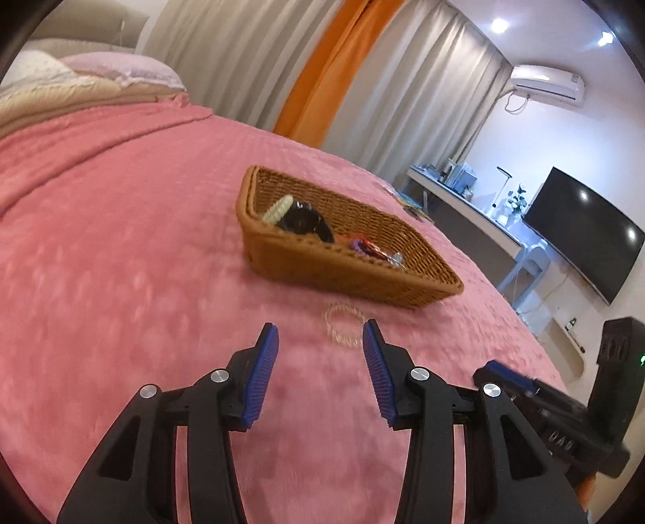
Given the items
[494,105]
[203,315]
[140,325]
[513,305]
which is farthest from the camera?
[494,105]

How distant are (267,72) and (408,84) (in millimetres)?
1186

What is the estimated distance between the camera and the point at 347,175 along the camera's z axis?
3.203 feet

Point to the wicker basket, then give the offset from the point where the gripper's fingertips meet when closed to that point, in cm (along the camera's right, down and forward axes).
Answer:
[343, 274], offset (2.0, -2.7, 10.0)

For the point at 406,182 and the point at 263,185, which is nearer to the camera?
the point at 263,185

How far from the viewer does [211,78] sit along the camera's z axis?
4.415ft

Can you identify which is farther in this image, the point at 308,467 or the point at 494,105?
the point at 494,105

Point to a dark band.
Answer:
(302, 221)

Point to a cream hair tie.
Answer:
(278, 208)

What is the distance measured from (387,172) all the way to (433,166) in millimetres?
448

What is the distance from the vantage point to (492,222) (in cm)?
122.1

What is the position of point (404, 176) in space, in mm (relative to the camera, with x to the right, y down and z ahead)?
(769, -848, 2145)

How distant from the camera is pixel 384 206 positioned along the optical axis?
74.6 cm

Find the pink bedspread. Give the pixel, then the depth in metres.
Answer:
(121, 249), 0.164 metres

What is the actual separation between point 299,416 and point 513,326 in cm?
58.7

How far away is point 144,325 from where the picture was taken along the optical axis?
0.130 meters

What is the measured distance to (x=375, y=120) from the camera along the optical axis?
1.834m

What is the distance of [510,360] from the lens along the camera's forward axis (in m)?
0.314

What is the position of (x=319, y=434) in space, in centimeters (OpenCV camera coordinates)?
(-0.2, 10.4, 12.8)

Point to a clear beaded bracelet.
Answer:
[343, 326]

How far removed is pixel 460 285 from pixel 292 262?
8.60 inches

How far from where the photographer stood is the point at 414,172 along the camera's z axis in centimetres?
200.1
